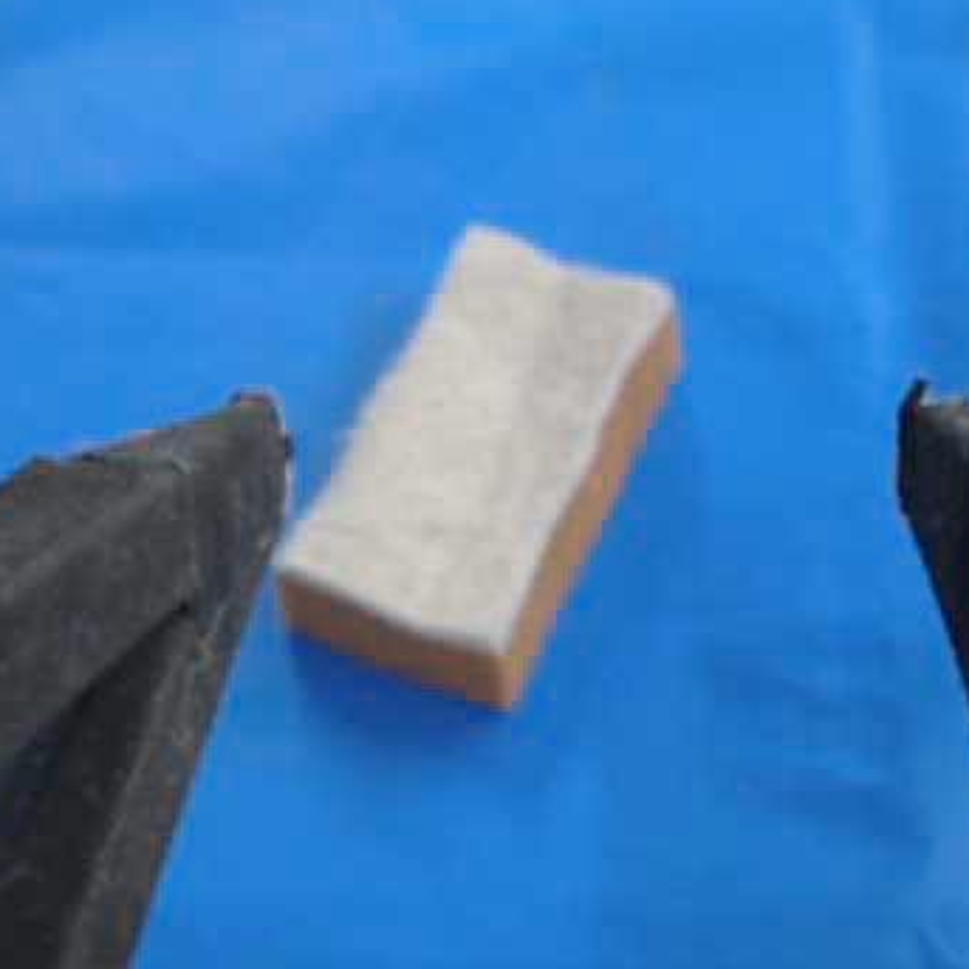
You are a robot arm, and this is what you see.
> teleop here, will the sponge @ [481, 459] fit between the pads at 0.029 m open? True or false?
False.
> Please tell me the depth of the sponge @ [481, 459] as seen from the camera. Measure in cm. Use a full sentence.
The z-distance from the camera to the sponge @ [481, 459] is 40.6 cm.
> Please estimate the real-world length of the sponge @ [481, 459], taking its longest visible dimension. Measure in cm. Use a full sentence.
In the real world, the longest dimension of the sponge @ [481, 459] is about 10.8 cm.
